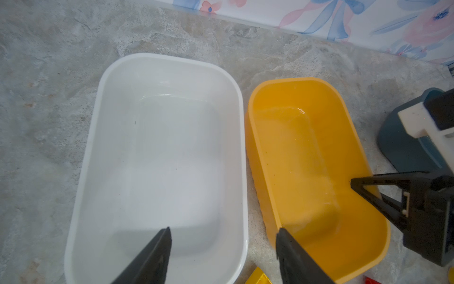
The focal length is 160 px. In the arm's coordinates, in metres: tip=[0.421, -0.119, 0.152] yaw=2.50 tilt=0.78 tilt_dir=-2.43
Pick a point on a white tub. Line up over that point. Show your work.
White tub: at (157, 147)
Spot straight below the gripper: (201, 214)
Offset right in the picture ≈ -0.066 m
Offset up in the picture ≈ 0.087 m
Picture right, in the arm's axes = (cos(yaw), sin(yaw)) = (cos(2.50), sin(2.50)) = (-0.801, 0.598)
Picture up, in the arm's axes = (-sin(yaw), cos(yaw)) = (-0.598, -0.801)
Move = offset right × picture right + offset up × picture up = -0.066 × (-0.801, 0.598) + 0.087 × (-0.598, -0.801) = (0.001, -0.109) m
Goal = tip + move = (0.421, -0.119) + (0.001, -0.109) = (0.422, -0.228) m
Length of the move = √(0.001² + (-0.109)²) = 0.109 m
Lined up to begin with (within 0.02 m)? 0.109 ≥ 0.02, so no
